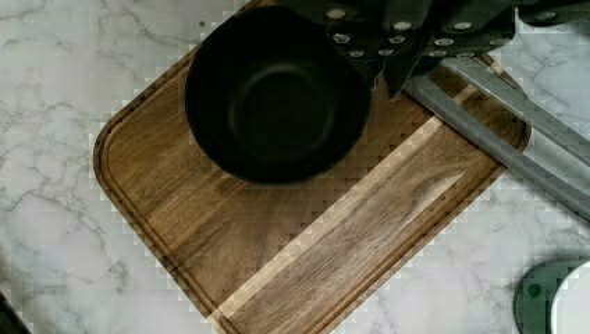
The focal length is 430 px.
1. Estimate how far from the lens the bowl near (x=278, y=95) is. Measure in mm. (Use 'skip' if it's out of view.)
450
